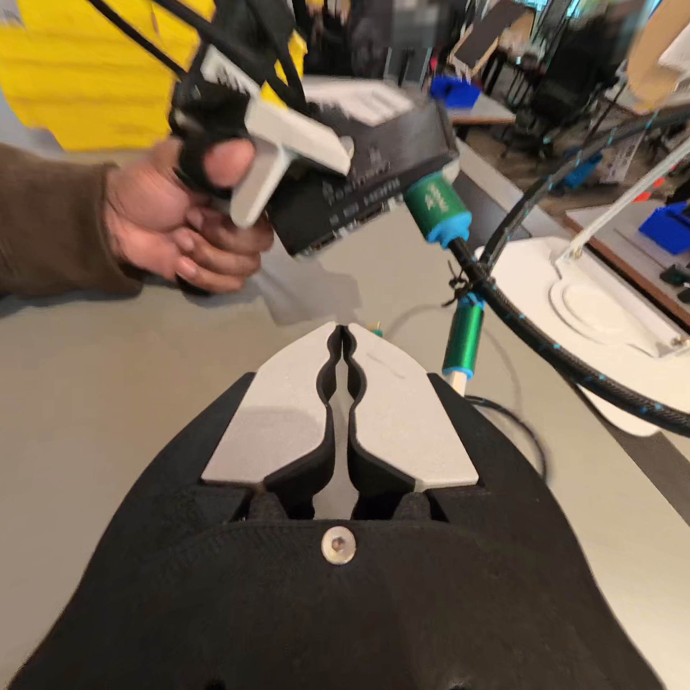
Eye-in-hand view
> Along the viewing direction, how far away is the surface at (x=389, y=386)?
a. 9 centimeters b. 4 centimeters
a.
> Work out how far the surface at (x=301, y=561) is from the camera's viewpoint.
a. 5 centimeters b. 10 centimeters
a.
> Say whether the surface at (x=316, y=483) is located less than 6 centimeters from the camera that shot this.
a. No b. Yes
a.
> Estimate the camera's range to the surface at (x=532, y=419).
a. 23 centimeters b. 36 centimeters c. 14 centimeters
a.
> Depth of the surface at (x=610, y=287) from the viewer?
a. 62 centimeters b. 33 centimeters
b.
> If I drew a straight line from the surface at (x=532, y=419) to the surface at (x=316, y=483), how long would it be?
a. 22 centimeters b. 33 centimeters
a.
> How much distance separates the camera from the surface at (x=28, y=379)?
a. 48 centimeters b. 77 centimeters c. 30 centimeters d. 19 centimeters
d.
